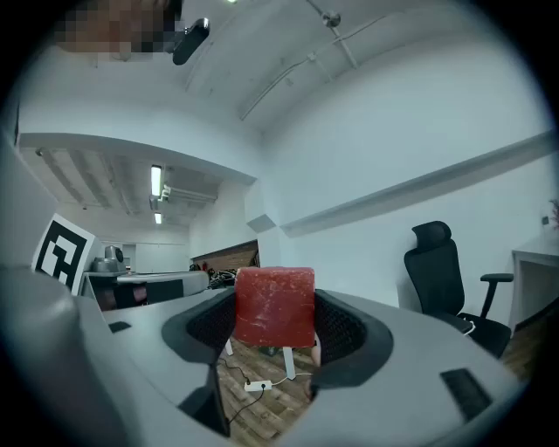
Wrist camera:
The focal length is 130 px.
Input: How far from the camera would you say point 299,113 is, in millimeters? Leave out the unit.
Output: 1427
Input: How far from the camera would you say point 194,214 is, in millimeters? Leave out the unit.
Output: 4535
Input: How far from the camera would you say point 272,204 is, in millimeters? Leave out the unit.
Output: 1553
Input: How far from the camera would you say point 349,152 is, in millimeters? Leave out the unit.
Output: 997
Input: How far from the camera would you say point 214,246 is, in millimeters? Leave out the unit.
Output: 3048
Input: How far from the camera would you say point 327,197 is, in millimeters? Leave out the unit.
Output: 1135
